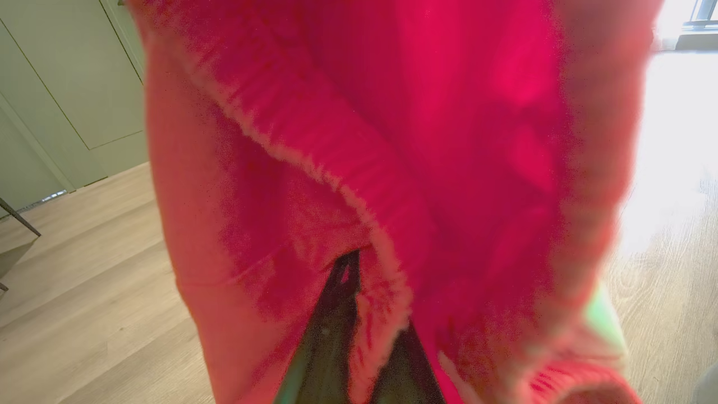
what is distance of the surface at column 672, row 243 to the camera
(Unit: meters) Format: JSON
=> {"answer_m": 0.703}
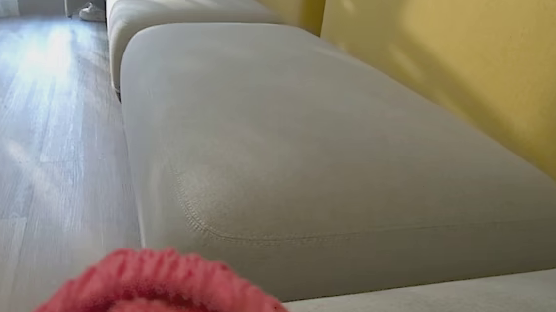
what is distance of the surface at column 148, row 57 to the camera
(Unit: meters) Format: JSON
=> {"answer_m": 1.172}
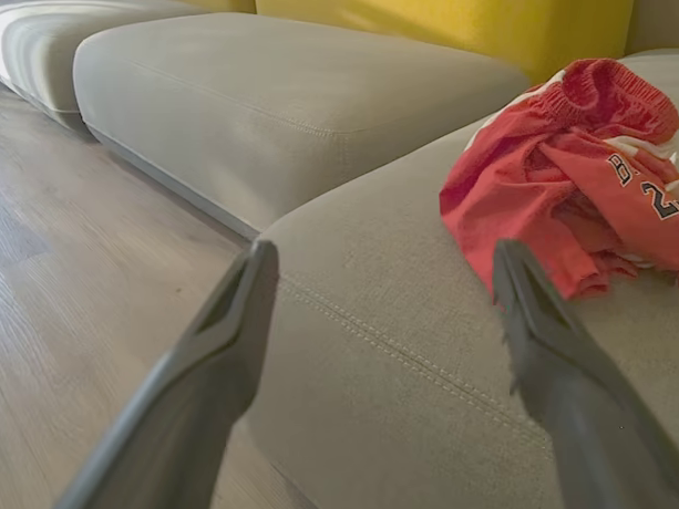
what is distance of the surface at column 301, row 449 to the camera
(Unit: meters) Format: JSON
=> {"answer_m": 0.509}
